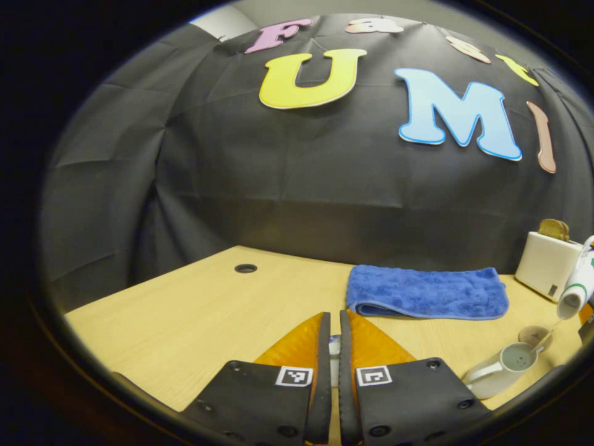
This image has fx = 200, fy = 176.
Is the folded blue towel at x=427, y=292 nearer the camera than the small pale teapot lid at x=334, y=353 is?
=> No
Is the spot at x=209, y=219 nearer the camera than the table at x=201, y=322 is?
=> No
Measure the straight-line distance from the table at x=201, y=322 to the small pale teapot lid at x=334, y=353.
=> Roughly 26.8 centimetres
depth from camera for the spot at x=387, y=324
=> Roughly 25.8 centimetres
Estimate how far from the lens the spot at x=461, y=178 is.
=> Roughly 35.8 centimetres
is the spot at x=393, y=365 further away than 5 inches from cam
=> No
